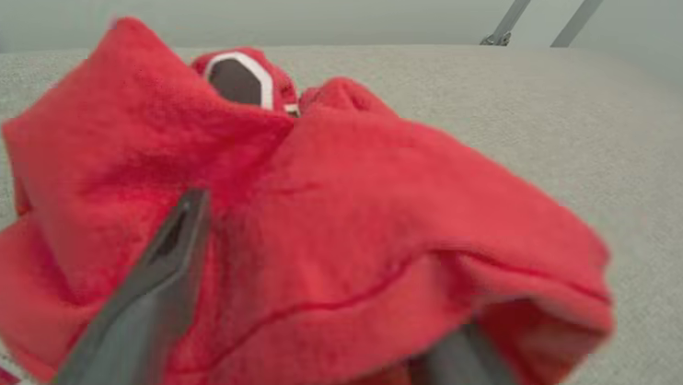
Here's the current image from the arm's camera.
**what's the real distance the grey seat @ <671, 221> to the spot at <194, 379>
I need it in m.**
roughly 0.352 m

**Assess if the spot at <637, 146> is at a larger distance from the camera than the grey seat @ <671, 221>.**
yes

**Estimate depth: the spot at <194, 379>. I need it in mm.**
roughly 85 mm

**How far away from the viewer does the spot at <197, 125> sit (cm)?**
roughly 8.9 cm

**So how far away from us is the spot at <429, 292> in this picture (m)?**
roughly 0.071 m

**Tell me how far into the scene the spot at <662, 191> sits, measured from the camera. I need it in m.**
roughly 0.361 m

